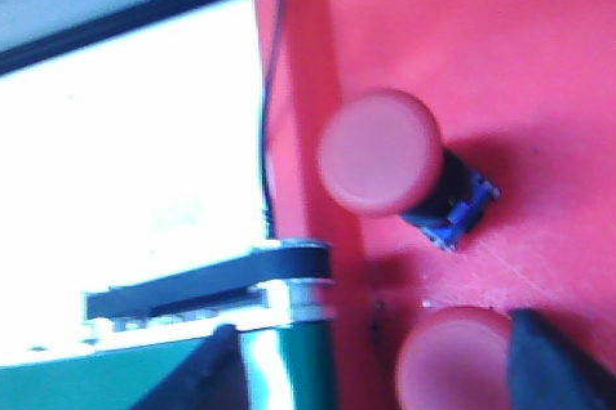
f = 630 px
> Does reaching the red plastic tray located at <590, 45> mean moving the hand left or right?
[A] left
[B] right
[B] right
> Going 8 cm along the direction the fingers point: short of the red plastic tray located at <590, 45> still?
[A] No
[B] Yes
[B] Yes
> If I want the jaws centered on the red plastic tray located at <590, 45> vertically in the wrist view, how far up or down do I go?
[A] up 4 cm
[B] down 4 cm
[A] up 4 cm
